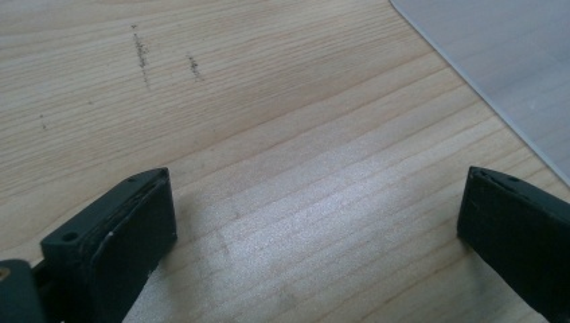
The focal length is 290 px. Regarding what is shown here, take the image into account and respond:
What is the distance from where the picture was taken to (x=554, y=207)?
64mm

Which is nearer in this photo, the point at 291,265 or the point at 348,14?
the point at 291,265

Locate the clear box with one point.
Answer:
(511, 61)

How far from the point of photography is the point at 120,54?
0.133 m

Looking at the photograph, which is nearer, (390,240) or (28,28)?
(390,240)

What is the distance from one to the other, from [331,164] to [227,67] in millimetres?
64

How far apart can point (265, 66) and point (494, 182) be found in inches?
3.78

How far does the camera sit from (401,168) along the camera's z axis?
10.8 cm

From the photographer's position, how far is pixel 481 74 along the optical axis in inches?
5.01

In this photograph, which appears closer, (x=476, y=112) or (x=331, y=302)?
(x=331, y=302)

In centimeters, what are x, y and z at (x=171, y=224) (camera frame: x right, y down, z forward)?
(-3.3, 1.8, 8.6)

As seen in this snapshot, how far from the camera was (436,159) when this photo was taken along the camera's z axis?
0.110 metres

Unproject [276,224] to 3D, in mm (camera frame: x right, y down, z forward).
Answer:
(-3, 21, 99)

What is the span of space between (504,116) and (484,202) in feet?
0.200

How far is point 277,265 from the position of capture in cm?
9.3

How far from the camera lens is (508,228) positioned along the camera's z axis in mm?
72

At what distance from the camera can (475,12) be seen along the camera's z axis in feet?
0.475
